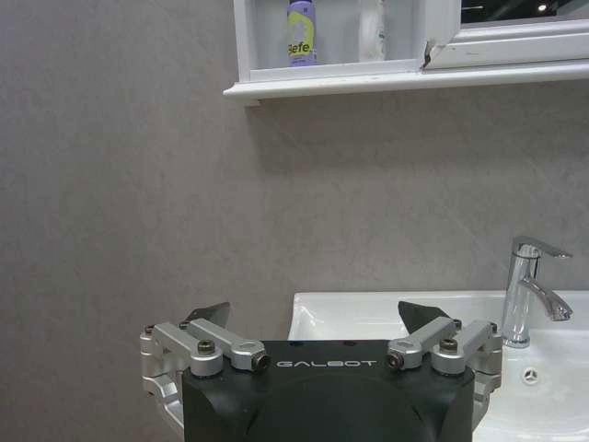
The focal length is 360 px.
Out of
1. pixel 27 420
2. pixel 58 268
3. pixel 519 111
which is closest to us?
pixel 519 111

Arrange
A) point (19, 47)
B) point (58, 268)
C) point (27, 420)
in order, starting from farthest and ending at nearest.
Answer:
point (27, 420) → point (58, 268) → point (19, 47)

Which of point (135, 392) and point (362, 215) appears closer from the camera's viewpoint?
point (362, 215)

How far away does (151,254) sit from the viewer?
75.1cm

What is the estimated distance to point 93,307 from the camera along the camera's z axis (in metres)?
0.794

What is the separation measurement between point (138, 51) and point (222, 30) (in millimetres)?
163

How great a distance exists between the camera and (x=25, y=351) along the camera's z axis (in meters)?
0.839

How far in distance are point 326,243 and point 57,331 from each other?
0.645 meters

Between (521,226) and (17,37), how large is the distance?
1003mm

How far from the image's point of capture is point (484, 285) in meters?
0.692

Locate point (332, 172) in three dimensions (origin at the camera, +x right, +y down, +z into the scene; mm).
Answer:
(69, -98, 673)

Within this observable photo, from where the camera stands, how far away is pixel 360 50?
0.550m

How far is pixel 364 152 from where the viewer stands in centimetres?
65.9

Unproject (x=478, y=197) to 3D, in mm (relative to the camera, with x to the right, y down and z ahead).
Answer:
(332, -51, 656)

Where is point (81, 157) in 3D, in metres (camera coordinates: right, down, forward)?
(-0.427, -0.137, 0.720)

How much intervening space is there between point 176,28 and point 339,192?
41.8 cm

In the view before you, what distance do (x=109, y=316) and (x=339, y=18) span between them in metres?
0.755

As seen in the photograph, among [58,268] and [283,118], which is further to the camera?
[58,268]

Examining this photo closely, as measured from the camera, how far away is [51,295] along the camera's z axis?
79.8 cm

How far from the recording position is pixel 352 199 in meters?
0.680

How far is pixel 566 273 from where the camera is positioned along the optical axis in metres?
0.671

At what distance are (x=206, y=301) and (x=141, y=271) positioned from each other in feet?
0.498

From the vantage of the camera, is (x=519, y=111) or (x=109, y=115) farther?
(x=109, y=115)
